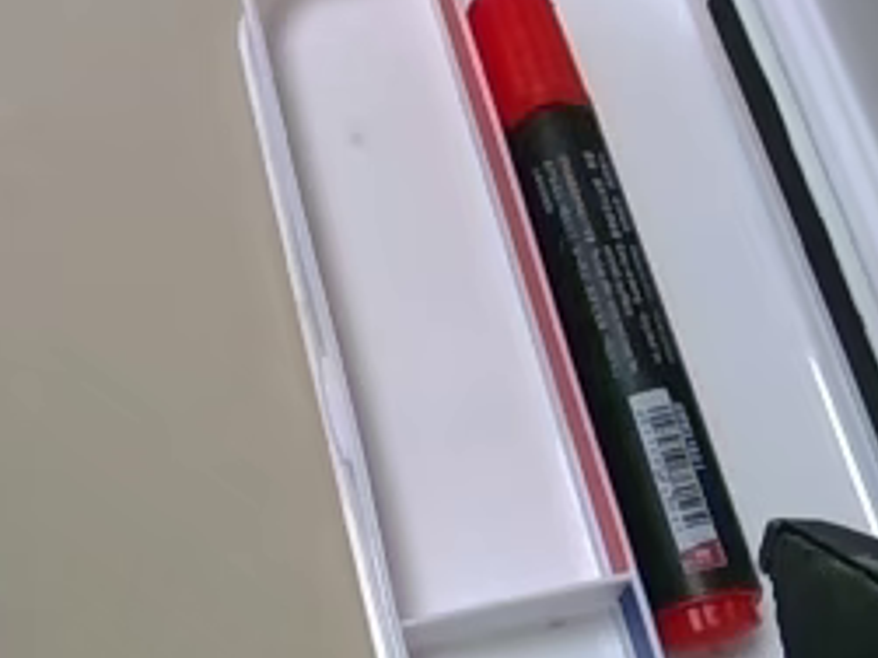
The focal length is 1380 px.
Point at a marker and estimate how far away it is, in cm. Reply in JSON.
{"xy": [694, 565], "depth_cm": 20.5}
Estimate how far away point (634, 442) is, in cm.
21.4
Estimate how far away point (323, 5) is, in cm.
26.6
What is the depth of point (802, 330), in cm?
22.9
